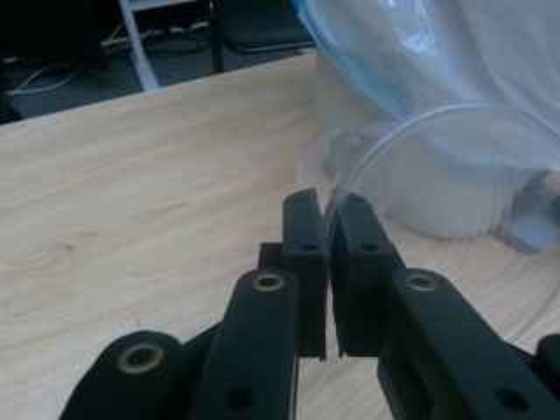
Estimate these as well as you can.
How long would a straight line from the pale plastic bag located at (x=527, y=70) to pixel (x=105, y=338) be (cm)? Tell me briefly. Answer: Approximately 27.0cm.
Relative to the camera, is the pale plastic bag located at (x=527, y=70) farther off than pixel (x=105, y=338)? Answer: No
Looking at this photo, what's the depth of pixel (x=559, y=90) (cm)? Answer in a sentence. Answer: The camera is 17.0cm from pixel (x=559, y=90).
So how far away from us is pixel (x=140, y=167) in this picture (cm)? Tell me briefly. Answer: Depth: 34.5cm.
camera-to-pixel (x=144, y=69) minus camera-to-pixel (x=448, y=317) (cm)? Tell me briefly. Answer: Close to 157.1cm.
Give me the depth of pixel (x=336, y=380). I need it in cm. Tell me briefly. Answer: Close to 21.6cm.
